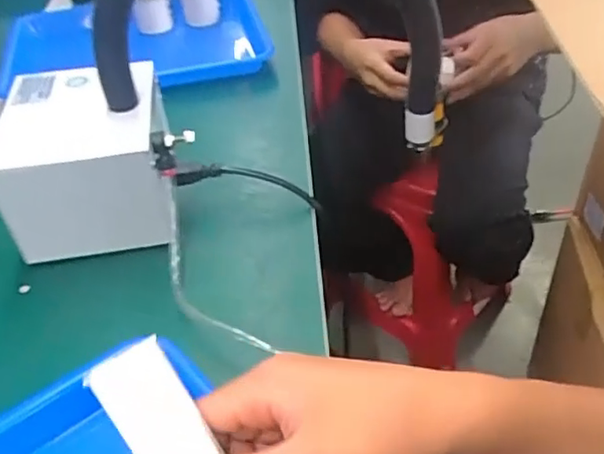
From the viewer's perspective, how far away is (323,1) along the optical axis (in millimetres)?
1106

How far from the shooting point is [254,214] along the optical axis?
58.5cm

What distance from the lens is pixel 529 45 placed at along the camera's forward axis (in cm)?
83.8

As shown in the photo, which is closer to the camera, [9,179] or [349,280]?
[9,179]

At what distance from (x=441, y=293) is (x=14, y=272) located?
0.84m

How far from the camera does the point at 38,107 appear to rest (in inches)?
22.12

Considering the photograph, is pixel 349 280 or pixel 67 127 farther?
pixel 349 280

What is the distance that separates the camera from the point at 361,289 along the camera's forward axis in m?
1.22

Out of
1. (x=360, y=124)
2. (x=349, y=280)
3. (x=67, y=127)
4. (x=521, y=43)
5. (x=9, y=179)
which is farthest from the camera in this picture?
(x=349, y=280)

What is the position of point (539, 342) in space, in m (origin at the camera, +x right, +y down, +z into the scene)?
(0.389, 0.188, 0.965)

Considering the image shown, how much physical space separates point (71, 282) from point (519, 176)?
2.161ft

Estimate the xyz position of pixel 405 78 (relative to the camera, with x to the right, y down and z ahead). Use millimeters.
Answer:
(142, -202, 829)

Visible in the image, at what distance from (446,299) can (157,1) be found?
2.419 feet

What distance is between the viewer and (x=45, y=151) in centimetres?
54.7

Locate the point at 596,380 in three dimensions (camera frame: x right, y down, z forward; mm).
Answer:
(416, 217, 827)

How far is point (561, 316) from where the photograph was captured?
0.92 m

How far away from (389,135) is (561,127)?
0.42 meters

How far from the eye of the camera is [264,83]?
788 millimetres

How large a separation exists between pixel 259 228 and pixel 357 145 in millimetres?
585

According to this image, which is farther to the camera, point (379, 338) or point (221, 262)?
point (379, 338)

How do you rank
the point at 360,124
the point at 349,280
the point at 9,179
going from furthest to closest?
the point at 349,280, the point at 360,124, the point at 9,179

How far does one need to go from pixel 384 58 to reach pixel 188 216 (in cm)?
48.4

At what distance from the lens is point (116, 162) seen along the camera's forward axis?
1.627 ft
